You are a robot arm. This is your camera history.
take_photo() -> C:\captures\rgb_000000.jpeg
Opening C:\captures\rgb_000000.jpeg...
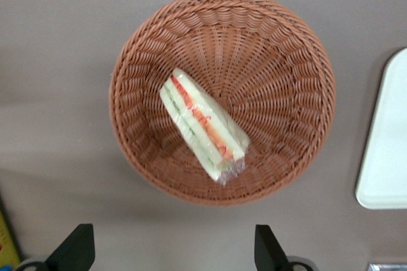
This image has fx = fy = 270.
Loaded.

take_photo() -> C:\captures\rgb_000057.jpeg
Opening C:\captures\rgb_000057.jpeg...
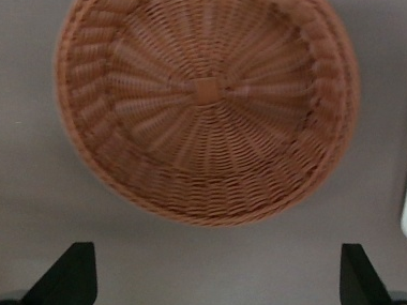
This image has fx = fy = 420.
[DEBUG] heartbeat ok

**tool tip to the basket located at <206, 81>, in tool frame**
left: 34mm; up: 42mm; forward: 281mm

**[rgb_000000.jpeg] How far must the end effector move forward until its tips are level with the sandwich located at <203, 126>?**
169mm

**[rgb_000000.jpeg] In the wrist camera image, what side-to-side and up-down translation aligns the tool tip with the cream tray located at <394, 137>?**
right: 320mm; up: 14mm

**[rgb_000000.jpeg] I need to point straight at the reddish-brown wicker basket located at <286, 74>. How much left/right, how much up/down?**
right: 136mm; up: 107mm

